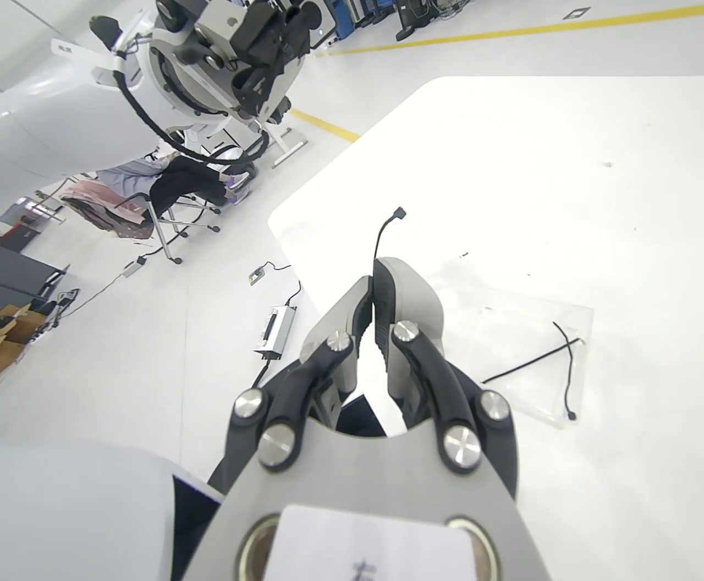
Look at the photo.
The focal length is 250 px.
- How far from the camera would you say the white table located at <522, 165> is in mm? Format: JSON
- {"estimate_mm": 366}
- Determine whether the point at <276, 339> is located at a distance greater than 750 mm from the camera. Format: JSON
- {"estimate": true}
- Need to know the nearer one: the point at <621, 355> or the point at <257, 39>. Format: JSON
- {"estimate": "point at <257, 39>"}
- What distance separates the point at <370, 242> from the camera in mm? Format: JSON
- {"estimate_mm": 416}
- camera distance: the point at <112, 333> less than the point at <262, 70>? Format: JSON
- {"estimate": false}
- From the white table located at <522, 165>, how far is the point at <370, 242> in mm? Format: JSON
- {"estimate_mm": 258}
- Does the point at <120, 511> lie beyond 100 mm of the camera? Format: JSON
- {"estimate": true}
